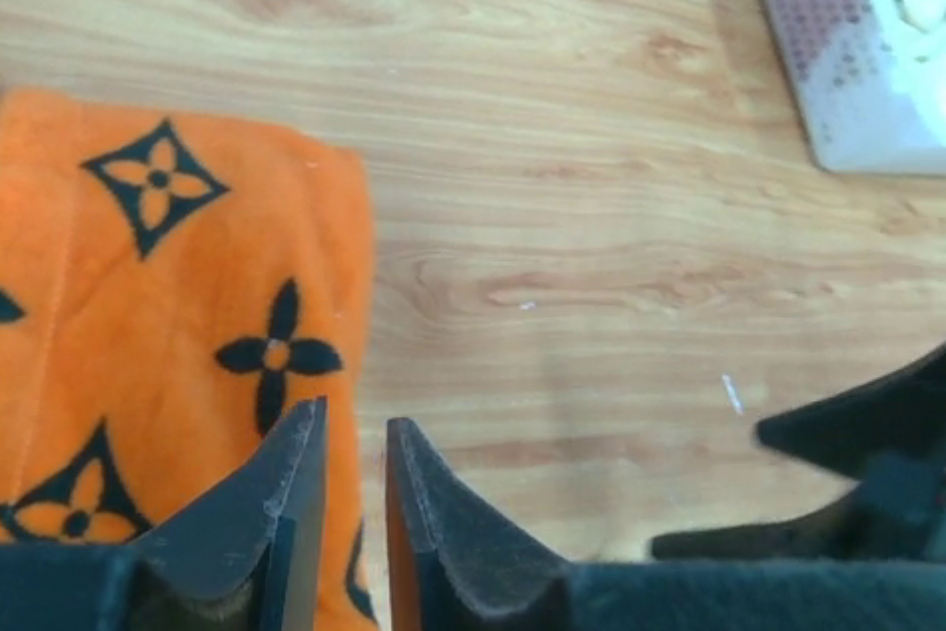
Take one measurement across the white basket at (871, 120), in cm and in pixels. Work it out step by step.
Actual span ≈ 8.9 cm
Edge pixels: (791, 81), (898, 20)
Span in the image = √((898 − 791)² + (81 − 20)²) = 123 px
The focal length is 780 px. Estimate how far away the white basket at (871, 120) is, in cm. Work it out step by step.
Distance = focal length × actual span / span in the image = 780 × 8.9 / 123 = 56.4 cm
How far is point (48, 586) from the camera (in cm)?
3.3
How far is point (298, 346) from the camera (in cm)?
31.3
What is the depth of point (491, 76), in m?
0.501
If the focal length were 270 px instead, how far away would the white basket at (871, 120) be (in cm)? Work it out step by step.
Distance = focal length × actual span / span in the image = 270 × 8.9 / 123 = 19.5 cm
